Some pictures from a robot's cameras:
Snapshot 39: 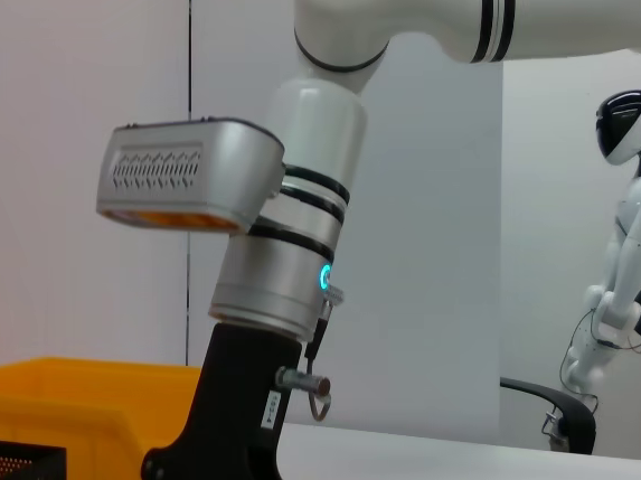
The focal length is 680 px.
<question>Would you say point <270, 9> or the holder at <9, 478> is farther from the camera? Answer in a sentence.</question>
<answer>Between point <270, 9> and the holder at <9, 478>, the object deeper in the scene is point <270, 9>.</answer>
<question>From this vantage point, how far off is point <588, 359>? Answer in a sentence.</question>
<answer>The camera is separated from point <588, 359> by 1924 mm.</answer>
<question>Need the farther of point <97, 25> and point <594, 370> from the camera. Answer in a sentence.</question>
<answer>Between point <97, 25> and point <594, 370>, the greater distance from the camera belongs to point <594, 370>.</answer>
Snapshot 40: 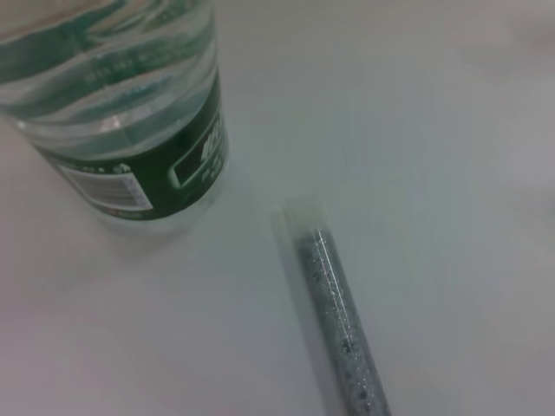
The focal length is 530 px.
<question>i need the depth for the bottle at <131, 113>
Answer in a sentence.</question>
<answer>The bottle at <131, 113> has a depth from the camera of 125 mm.</answer>
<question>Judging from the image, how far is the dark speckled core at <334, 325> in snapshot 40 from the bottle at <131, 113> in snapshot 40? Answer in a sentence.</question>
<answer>The bottle at <131, 113> in snapshot 40 lies at a distance from the dark speckled core at <334, 325> in snapshot 40 of about 114 mm.</answer>
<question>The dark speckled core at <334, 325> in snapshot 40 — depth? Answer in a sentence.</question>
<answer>By my estimate, the dark speckled core at <334, 325> in snapshot 40 is 199 mm from the camera.</answer>
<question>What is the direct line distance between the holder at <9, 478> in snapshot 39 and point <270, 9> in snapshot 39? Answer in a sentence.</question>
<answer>The distance of the holder at <9, 478> in snapshot 39 from point <270, 9> in snapshot 39 is about 703 mm.</answer>
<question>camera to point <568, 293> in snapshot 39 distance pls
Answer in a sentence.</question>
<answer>Measured from the camera, point <568, 293> in snapshot 39 is 2383 mm away.</answer>
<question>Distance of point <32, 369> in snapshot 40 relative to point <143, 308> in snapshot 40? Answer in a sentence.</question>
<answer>Point <143, 308> in snapshot 40 and point <32, 369> in snapshot 40 are 44 mm apart.</answer>
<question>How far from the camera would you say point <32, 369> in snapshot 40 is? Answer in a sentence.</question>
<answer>The image puts point <32, 369> in snapshot 40 at a depth of 195 mm.</answer>
